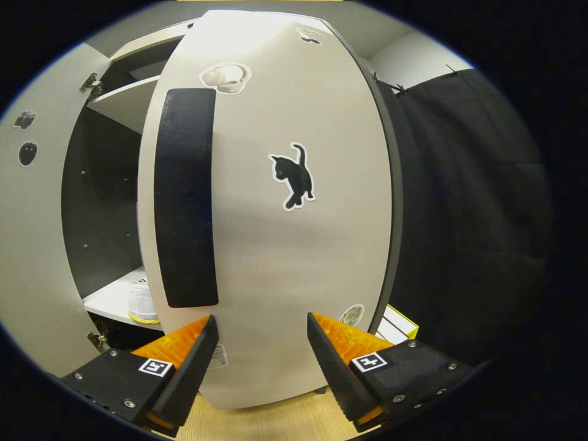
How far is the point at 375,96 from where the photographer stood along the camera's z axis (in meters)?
0.192

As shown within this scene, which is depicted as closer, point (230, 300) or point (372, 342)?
point (372, 342)

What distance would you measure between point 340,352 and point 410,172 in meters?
0.895

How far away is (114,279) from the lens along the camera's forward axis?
0.277m

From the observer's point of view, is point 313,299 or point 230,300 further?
point 313,299

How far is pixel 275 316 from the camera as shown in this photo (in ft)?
0.520

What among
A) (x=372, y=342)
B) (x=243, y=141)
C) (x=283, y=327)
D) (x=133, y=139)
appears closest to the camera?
(x=372, y=342)

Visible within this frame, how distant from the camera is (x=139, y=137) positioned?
370 millimetres

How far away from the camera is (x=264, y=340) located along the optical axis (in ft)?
0.511

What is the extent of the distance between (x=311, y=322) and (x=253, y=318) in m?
0.054

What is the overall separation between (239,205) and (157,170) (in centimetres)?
6.6

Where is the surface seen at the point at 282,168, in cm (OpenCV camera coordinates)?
(-0.9, -4.7, 15.1)

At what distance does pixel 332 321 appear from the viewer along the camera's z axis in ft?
0.409

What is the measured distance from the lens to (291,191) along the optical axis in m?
0.156

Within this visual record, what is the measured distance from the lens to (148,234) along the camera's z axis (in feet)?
0.342

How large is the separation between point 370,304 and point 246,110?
272 mm

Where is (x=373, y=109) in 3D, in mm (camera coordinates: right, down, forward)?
(109, -157, 194)

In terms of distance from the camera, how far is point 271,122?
0.144 meters

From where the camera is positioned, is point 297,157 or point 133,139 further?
point 133,139

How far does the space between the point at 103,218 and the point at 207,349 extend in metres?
0.395

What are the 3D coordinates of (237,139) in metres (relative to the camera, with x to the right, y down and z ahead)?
(-0.041, -0.072, 0.134)

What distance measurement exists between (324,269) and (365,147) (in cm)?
14.8

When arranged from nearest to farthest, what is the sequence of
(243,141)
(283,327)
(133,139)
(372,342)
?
1. (372,342)
2. (243,141)
3. (283,327)
4. (133,139)
